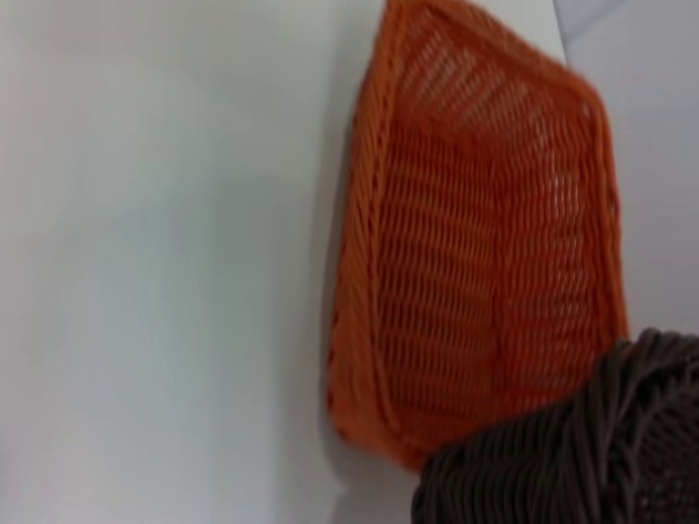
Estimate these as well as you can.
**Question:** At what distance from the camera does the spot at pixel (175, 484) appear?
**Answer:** 33.2 centimeters.

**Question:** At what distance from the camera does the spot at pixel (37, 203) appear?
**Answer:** 33.9 centimeters.

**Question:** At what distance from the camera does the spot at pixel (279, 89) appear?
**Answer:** 44.8 centimeters.

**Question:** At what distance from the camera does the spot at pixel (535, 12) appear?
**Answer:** 65.1 centimeters.

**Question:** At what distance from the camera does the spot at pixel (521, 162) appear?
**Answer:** 53.3 centimeters.

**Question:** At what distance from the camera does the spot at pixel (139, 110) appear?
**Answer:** 38.5 centimeters.

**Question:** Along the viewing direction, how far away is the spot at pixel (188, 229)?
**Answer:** 37.8 centimeters.

